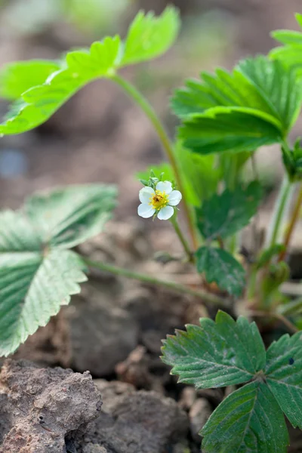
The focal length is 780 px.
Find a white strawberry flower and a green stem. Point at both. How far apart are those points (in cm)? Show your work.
White strawberry flower: pixel (158, 201), depth: about 29.3 cm
Green stem: pixel (164, 142), depth: about 37.4 cm
Difference across the image: about 3.1 cm
Depth difference = 37.4 - 29.3 = 8.1 cm
Total distance = sqrt(difference across the image^2 + depth difference^2) = sqrt(3.1^2 + 8.1^2) = 8.7 cm
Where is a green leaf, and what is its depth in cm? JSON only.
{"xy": [216, 352], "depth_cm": 30.1}
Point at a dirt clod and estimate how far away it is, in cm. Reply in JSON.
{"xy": [134, 423], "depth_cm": 31.9}
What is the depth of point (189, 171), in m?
0.383
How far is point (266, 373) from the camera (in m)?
0.299
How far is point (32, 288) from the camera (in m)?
0.332
